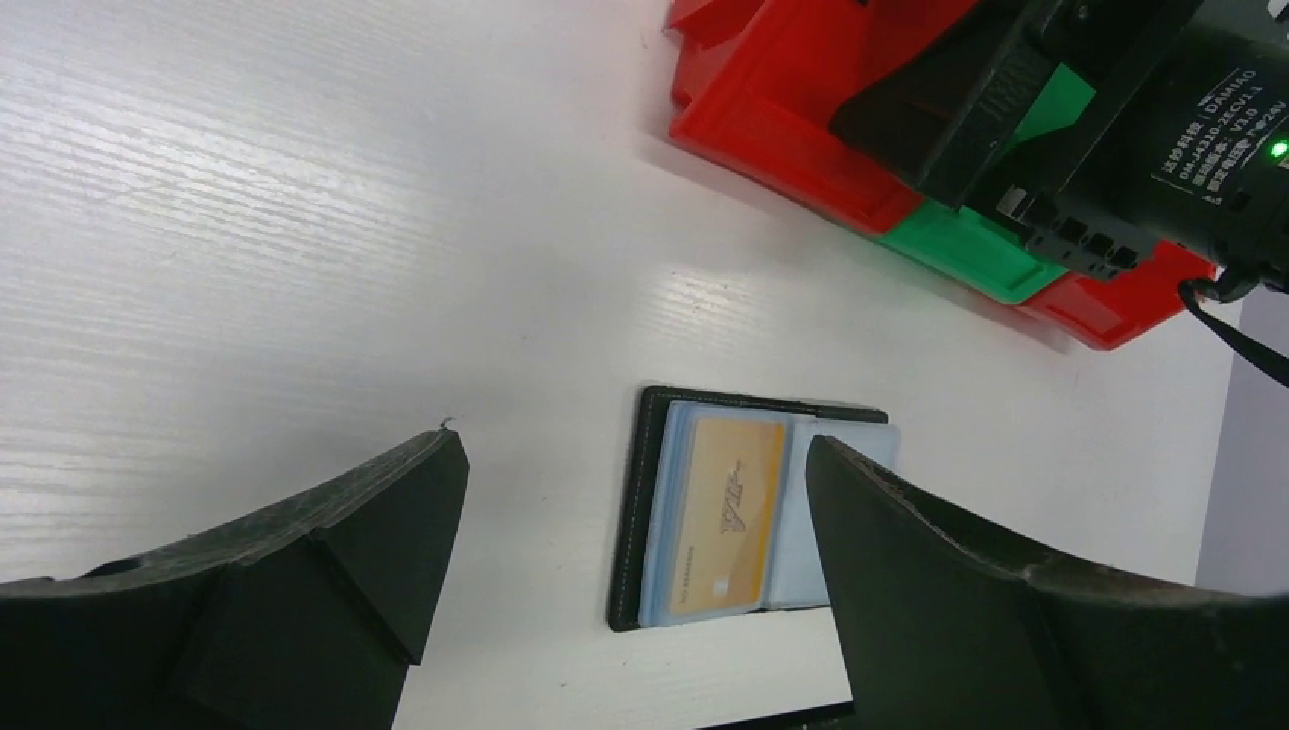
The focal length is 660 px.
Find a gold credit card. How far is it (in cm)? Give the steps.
Location: (731, 487)
Endpoints: (715, 609), (741, 420)
Span in the image = √((741 − 715)² + (609 − 420)²) = 191 px
Physical span ≈ 8.6 cm
Distance from the camera = focal length × physical span ÷ span in the image = 660 × 8.6 ÷ 191 = 29.7 cm
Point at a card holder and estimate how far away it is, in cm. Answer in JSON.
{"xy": [660, 396], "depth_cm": 27.3}
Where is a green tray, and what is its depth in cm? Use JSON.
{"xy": [946, 239], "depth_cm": 31.8}
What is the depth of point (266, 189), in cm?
19.7
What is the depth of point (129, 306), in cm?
18.2
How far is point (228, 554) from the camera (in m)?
0.078
